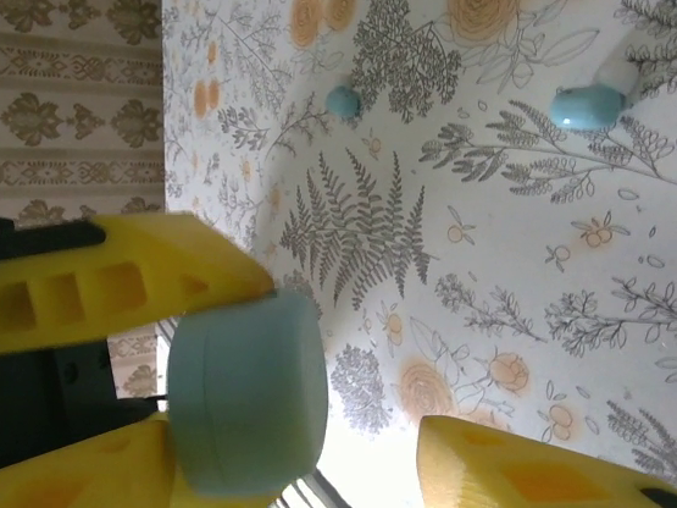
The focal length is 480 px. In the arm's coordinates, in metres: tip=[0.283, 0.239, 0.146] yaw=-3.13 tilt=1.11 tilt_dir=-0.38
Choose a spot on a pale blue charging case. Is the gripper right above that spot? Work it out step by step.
Pale blue charging case: pixel (248, 393)
Going straight down, the gripper lands at: (296, 440)
Offset right in the picture ≈ 0.001 m
Offset up in the picture ≈ 0.012 m
Picture right, in the arm's axes = (cos(yaw), sin(yaw)) = (cos(-3.13), sin(-3.13)) = (-1.000, -0.012)
Picture up, in the arm's axes = (-sin(yaw), cos(yaw)) = (0.012, -1.000)
Move = offset right * picture right + offset up * picture up = 0.001 * (-1.000, -0.012) + 0.012 * (0.012, -1.000) = (-0.001, -0.012) m
Goal = tip + move = (0.283, 0.239) + (-0.001, -0.012) = (0.282, 0.227) m
Length of the move = sqrt((-0.001)^2 + (-0.012)^2) = 0.012 m
Lined up (within 0.02 m)? 0.012 < 0.02, so yes
